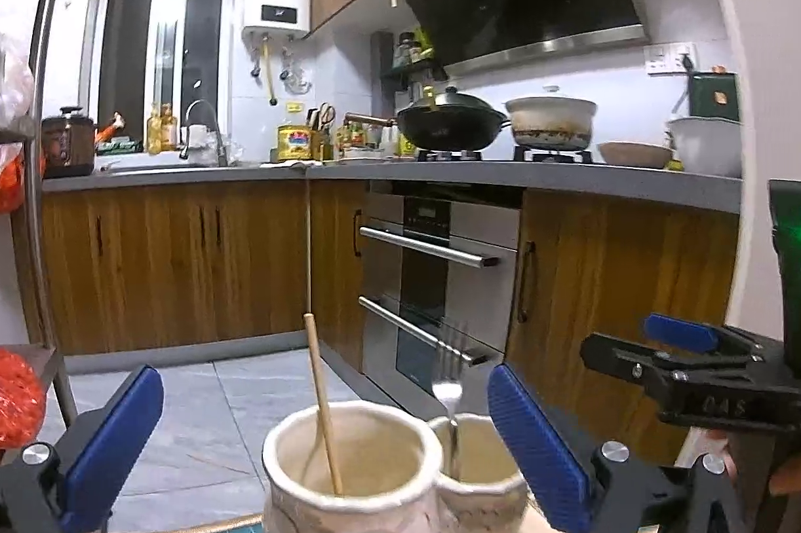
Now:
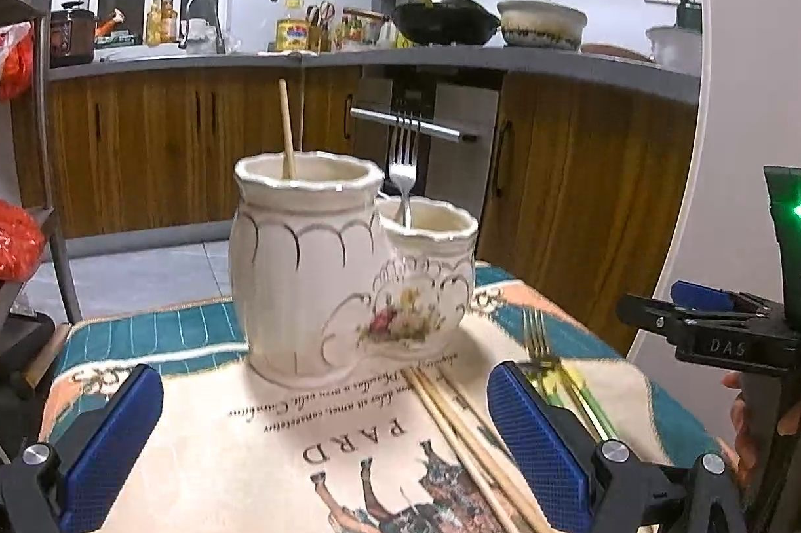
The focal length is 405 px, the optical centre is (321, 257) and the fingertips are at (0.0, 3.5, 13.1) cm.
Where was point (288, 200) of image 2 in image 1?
[335, 514]
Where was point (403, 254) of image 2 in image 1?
[458, 510]
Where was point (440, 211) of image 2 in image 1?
[489, 429]
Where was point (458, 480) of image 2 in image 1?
out of view
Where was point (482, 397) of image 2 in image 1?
out of view
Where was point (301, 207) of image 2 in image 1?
[351, 519]
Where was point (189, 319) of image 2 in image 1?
out of view
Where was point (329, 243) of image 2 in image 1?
out of view
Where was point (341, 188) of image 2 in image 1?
[398, 502]
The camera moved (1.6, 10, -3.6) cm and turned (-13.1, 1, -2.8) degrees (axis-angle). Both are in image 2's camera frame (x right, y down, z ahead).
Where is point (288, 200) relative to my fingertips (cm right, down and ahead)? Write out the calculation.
Same point in image 1: (335, 514)
Lens distortion: too large to triangulate
Depth by eye ≈ 19.8 cm
Right of the camera = (x - centre x) · depth / focal length = (288 - 321) · 19.8 / 405 = -1.6 cm
Down from the camera = (y - centre y) · depth / focal length = (200 - 257) · 19.8 / 405 = -2.8 cm
From the fingertips = (right, down, depth) - fingertips = (-1.6, -2.8, 19.8) - (0.0, 3.5, 13.1) = (-1.6, -6.3, 6.7) cm
Between the fingers? no
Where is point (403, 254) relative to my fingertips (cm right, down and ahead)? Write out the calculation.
Same point in image 1: (458, 510)
Lens distortion: too large to triangulate
Depth by eye ≈ 24.7 cm
Right of the camera = (x - centre x) · depth / focal length = (403 - 321) · 24.7 / 405 = 5.0 cm
Down from the camera = (y - centre y) · depth / focal length = (254 - 257) · 24.7 / 405 = -0.2 cm
From the fingertips = (right, down, depth) - fingertips = (5.0, -0.2, 24.7) - (0.0, 3.5, 13.1) = (5.0, -3.7, 11.6) cm
Between the fingers? no
